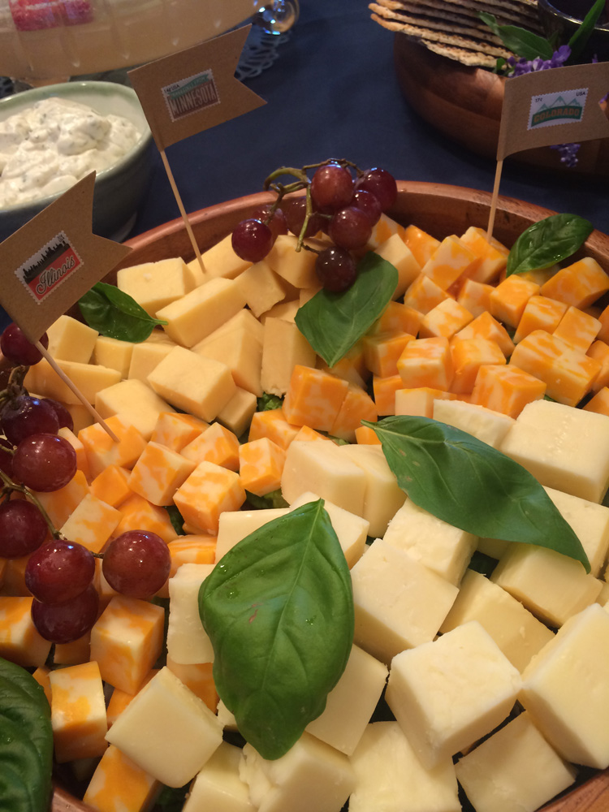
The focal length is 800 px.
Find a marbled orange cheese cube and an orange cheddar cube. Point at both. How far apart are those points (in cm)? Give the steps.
Marbled orange cheese cube: pixel (78, 712), depth ≈ 21.6 cm
Orange cheddar cube: pixel (127, 641), depth ≈ 22.5 cm
Offset across the image ≈ 2.0 cm
Depth offset = 22.5 - 21.6 = 0.9 cm
Straight-line distance = √(offset across the image² + depth offset²) = √(2.0² + 0.9²) = 2.2 cm
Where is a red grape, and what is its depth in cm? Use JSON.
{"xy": [136, 563], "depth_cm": 22.5}
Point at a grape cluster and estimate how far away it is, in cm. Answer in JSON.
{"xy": [319, 214], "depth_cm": 29.3}
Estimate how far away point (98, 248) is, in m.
0.24
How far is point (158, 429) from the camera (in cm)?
27.8
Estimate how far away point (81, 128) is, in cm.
36.9
